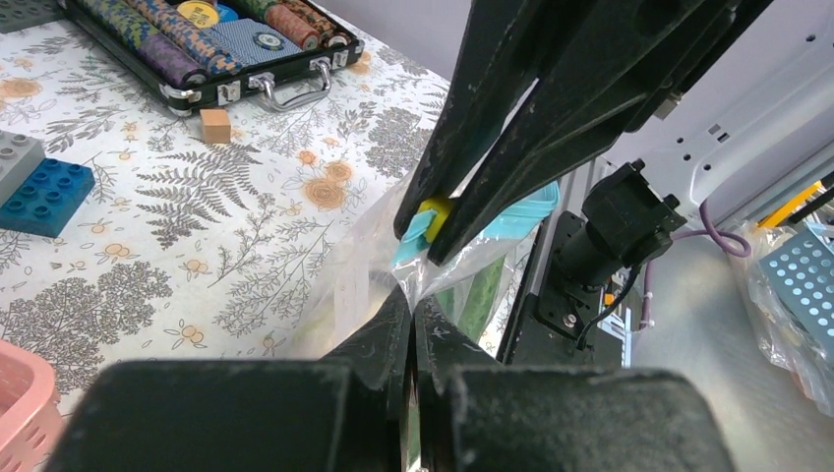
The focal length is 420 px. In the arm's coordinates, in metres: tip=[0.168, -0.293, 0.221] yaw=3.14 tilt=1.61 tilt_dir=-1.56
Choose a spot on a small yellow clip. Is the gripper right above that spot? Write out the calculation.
Small yellow clip: pixel (439, 204)
Where the gripper would land: (412, 293)
Gap right in the image: about -0.008 m (measured in the arm's xy plane; from this camera angle, the point appears right of the landing spot)
Gap up in the image: about -0.001 m
Image right, in the arm's axes = (cos(yaw), sin(yaw)) = (cos(3.14), sin(3.14)) = (-1.000, 0.002)
Image up, in the arm's axes = (-sin(yaw), cos(yaw)) = (-0.002, -1.000)
Move = gap right * image right + gap up * image up = -0.008 * (-1.000, 0.002) + (-0.001) * (-0.002, -1.000) = (0.008, 0.001) m
New position = tip + move = (0.168, -0.293) + (0.008, 0.001) = (0.176, -0.292) m
Distance to move = sqrt(0.008^2 + 0.001^2) = 0.008 m
Lined up (within 0.02 m)? 0.008 < 0.02, so yes
